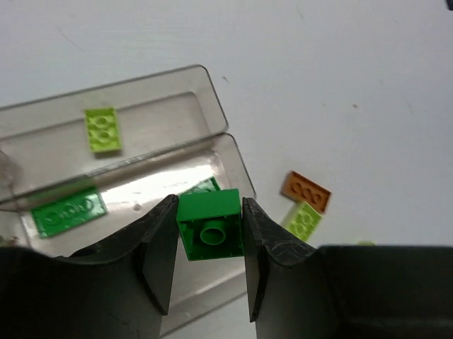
Moving from the orange lego at pixel (299,188) to the green brick at pixel (64,215), does the horizontal pixel coordinate increase? no
If you listed the objects in the order a Hebrew reader scans a line, which comes last, the orange lego at pixel (299,188) or the green brick at pixel (64,215)? the green brick
